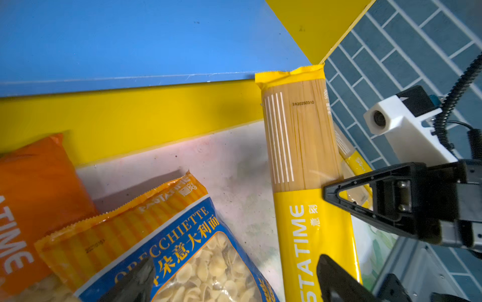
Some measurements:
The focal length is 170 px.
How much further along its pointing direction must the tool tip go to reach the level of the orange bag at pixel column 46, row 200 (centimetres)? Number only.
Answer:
8.0
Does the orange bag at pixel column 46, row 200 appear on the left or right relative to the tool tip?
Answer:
left
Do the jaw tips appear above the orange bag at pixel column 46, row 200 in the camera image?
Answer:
no
